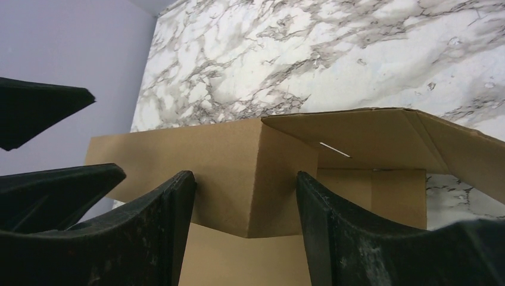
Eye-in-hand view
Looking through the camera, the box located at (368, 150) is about 174 millimetres away.
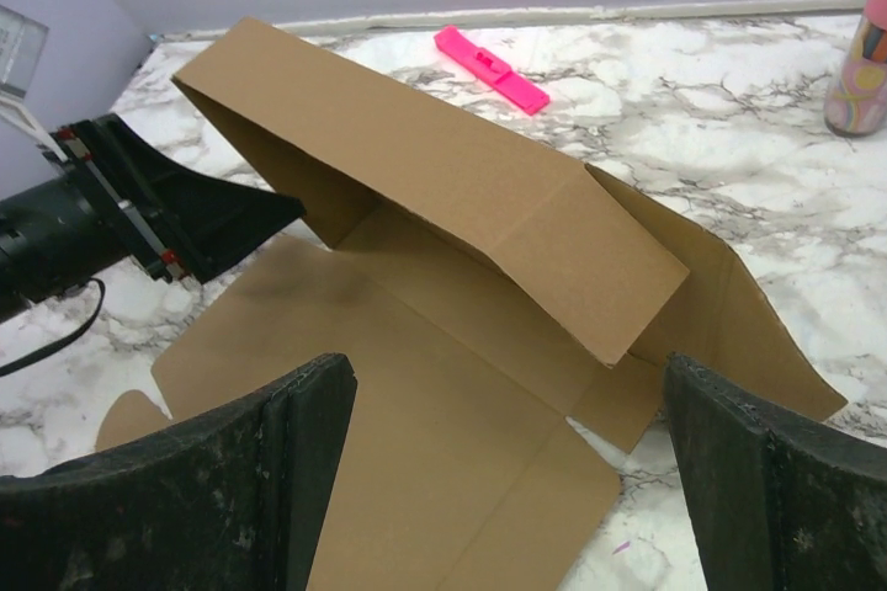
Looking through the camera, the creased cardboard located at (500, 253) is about 186 millimetres away.
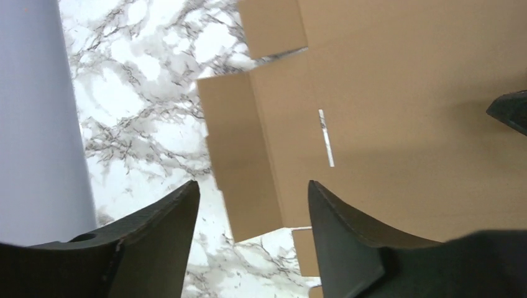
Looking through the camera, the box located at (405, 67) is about 235 millimetres away.
